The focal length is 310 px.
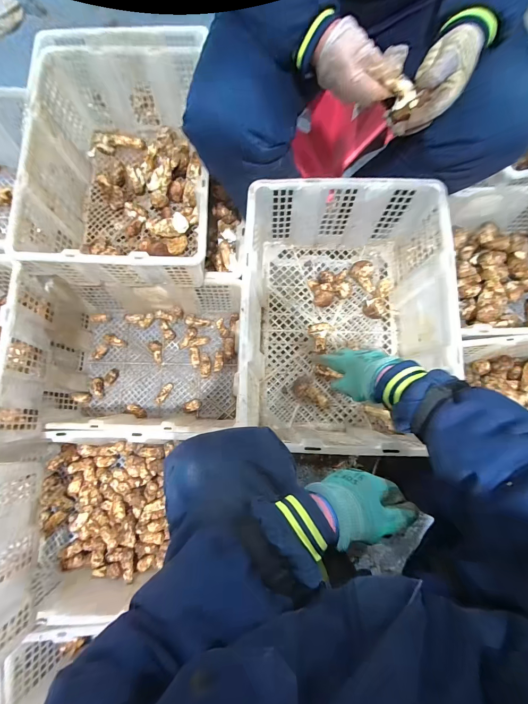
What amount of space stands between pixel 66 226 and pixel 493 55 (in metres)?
0.791

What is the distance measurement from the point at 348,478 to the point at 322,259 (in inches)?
20.19

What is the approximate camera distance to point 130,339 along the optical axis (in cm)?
82.7

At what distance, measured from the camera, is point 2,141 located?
0.672 metres

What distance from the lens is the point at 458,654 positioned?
0.181m

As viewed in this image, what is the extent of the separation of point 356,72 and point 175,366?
678 mm

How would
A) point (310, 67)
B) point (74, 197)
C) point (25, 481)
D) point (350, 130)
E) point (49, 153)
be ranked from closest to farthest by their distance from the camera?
point (310, 67), point (25, 481), point (49, 153), point (74, 197), point (350, 130)

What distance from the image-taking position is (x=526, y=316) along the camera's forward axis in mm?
836

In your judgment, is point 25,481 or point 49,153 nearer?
point 25,481

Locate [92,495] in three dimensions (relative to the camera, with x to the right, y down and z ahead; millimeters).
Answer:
(-412, 344, 704)

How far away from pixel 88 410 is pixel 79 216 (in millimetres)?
476

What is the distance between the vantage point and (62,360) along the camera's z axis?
0.736 m

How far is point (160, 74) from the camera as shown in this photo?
660 millimetres

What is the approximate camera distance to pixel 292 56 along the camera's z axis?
461mm

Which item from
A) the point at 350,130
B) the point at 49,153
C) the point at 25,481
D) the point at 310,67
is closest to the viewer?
the point at 310,67

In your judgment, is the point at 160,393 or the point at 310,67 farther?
the point at 160,393

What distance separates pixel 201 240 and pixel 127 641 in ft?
1.758

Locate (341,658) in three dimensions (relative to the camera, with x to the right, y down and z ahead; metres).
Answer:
(0.047, 0.187, 0.180)

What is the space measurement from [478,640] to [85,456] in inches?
31.41

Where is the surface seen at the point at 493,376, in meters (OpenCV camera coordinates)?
(0.543, 0.061, 0.741)

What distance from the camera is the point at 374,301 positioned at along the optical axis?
25.52 inches

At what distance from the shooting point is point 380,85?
451 millimetres
